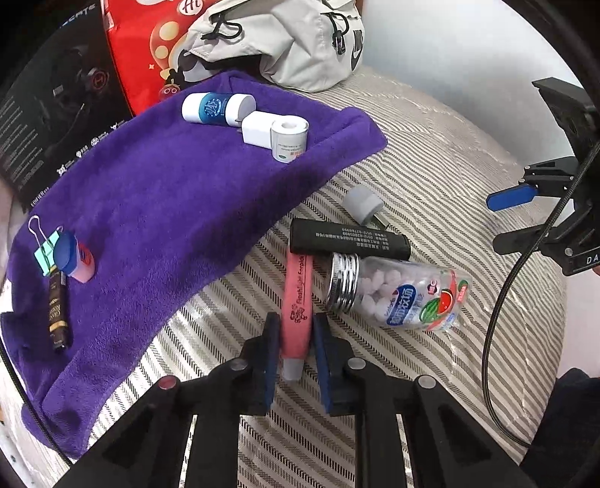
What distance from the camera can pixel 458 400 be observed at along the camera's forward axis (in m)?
0.10

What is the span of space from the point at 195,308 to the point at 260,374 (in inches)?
2.80

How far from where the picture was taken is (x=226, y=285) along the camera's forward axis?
133 millimetres

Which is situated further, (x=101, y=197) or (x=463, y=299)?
(x=101, y=197)

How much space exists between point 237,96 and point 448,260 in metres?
0.23

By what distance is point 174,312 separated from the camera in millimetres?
114

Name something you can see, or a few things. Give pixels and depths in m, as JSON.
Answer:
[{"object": "black rectangular bar", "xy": [349, 240], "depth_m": 0.130}, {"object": "pink plastic tube", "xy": [298, 301], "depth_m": 0.119}]

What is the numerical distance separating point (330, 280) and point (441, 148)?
24.2cm

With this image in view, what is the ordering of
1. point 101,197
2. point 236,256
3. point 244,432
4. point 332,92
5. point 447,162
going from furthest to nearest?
point 332,92
point 447,162
point 101,197
point 236,256
point 244,432

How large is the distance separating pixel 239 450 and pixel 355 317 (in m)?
0.10

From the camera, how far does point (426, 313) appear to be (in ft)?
0.35

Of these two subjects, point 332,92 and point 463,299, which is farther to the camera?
point 332,92

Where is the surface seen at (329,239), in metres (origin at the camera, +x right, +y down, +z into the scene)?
(0.016, -0.003, 0.128)

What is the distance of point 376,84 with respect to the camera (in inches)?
12.81

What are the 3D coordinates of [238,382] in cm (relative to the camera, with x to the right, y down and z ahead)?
(-2.1, 4.7, 6.8)

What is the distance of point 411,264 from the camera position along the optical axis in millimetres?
115

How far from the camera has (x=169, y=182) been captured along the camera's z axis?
0.559 feet

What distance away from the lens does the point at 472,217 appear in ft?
0.57
